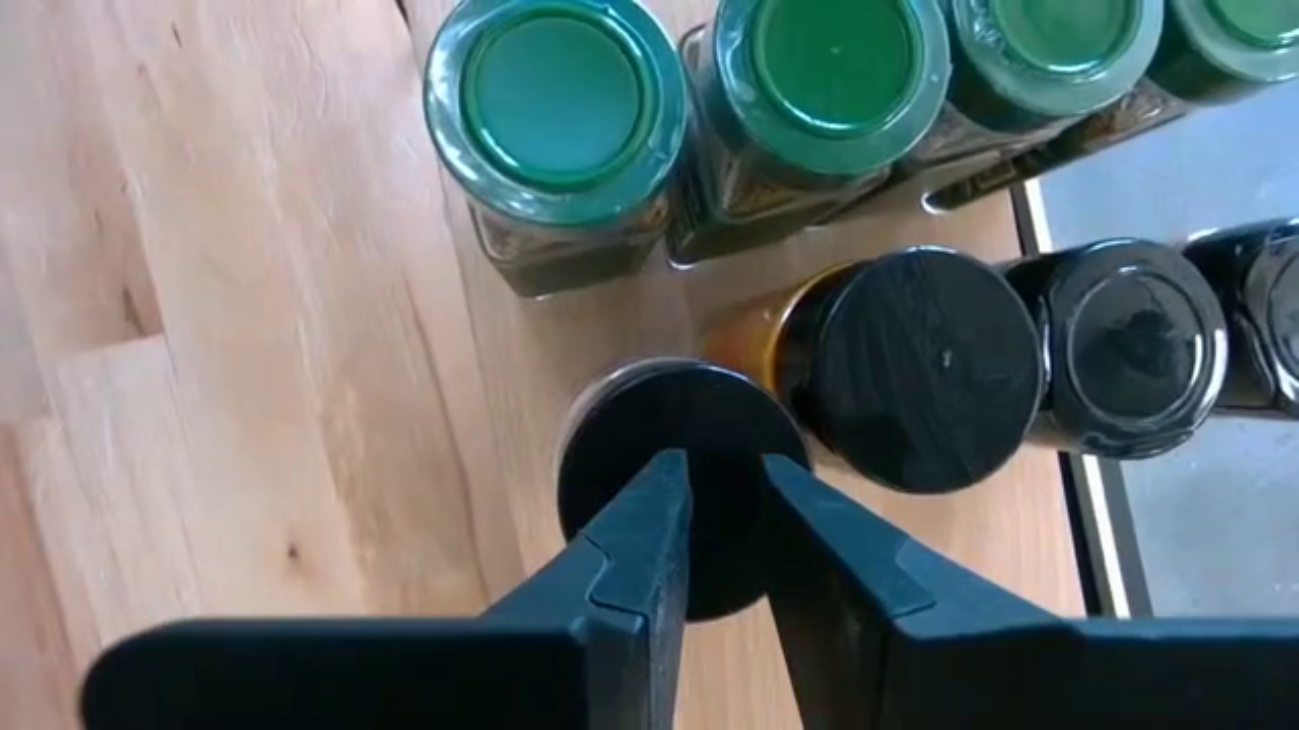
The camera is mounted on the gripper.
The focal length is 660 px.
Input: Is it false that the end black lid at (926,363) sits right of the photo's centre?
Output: no
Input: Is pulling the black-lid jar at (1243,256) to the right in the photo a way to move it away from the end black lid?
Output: yes
